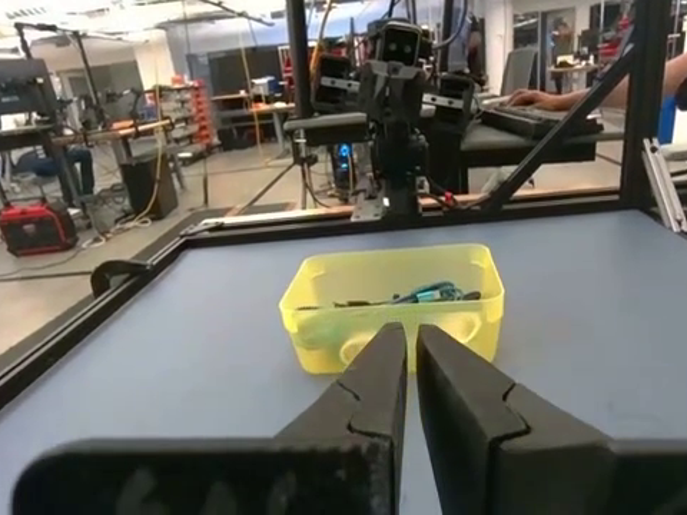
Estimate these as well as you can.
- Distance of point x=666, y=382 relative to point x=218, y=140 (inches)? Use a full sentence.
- As the crow flies, point x=218, y=140 to point x=666, y=382 is 194.6 in.
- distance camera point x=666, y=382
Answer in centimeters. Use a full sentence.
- From the lens, point x=666, y=382 is about 32.1 cm away.
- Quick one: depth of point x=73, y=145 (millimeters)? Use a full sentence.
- Point x=73, y=145 lies at roughly 4001 mm from the camera.
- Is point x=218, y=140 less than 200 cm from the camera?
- no
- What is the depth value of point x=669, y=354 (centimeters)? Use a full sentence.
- The camera is separated from point x=669, y=354 by 34.7 cm.
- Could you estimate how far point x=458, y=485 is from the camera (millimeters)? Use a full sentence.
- The range from the camera to point x=458, y=485 is 71 mm.
